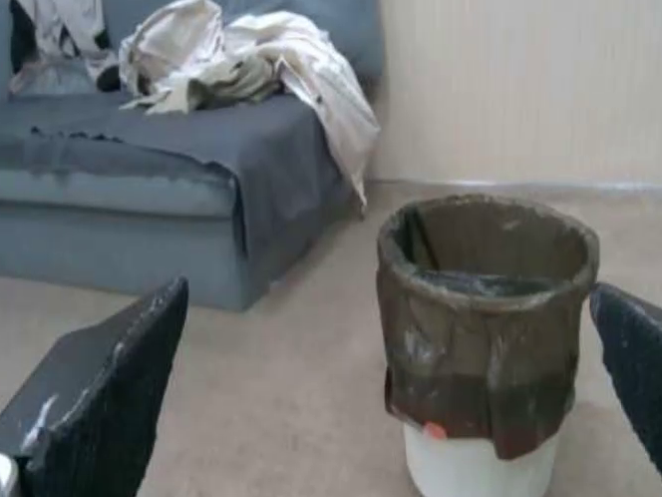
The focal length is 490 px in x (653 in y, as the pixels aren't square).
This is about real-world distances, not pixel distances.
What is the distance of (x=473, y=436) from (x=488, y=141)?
3.645 ft

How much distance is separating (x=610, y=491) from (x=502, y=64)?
3.460 ft

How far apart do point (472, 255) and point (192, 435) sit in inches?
18.29

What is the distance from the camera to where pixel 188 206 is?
0.988m

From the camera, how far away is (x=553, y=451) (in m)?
0.573

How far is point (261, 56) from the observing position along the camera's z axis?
128.0cm

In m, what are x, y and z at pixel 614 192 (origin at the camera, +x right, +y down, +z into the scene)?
(0.806, -0.118, 1.395)

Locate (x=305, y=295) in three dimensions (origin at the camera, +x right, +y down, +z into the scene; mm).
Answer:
(-54, 80, 1082)

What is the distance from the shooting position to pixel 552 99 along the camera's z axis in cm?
141.4

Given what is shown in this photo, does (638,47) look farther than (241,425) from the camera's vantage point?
Yes

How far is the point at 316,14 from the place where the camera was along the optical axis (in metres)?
1.408

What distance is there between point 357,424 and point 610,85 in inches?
43.06

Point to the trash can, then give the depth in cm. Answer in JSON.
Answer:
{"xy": [484, 352], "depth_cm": 49.1}

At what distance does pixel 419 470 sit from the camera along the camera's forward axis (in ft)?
2.006

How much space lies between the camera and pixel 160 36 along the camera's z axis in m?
1.394

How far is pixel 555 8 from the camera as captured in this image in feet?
4.438

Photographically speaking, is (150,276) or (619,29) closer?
(150,276)

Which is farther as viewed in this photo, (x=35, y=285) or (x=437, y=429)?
(x=35, y=285)
